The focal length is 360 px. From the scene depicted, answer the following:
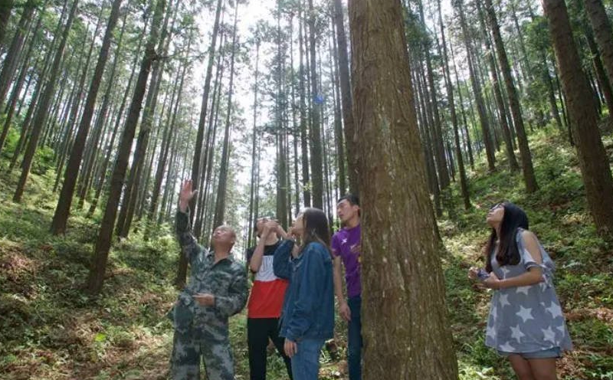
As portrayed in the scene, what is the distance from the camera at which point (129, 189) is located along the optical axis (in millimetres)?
13151

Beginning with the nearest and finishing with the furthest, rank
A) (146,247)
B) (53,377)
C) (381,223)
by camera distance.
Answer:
1. (381,223)
2. (53,377)
3. (146,247)

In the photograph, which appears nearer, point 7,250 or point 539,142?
point 7,250

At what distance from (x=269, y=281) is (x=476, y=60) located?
33.7 meters

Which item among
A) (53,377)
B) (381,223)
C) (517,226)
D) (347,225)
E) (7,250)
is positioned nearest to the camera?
(381,223)

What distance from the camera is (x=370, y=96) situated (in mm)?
2414

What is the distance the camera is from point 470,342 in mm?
5331

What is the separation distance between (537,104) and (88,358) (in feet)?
74.8

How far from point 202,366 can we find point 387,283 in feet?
15.9

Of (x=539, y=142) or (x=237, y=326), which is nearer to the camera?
(x=237, y=326)

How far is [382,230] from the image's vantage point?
2.23 m

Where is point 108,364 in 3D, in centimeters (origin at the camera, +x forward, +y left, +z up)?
(580, 325, -285)

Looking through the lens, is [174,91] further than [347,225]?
Yes

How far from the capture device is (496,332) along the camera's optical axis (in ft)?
9.88

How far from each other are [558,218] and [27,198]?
19.2 metres

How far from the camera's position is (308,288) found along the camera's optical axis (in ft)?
9.69

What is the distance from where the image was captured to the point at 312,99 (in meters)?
14.0

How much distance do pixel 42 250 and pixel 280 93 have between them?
1318 cm

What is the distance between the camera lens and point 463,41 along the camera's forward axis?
23132 millimetres

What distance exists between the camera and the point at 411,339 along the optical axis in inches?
81.0

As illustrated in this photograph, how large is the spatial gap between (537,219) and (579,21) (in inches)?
419

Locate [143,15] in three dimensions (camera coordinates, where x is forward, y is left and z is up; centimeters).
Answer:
(824, 387, 414)

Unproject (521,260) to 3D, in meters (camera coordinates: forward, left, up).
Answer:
(2.89, -1.68, -0.55)
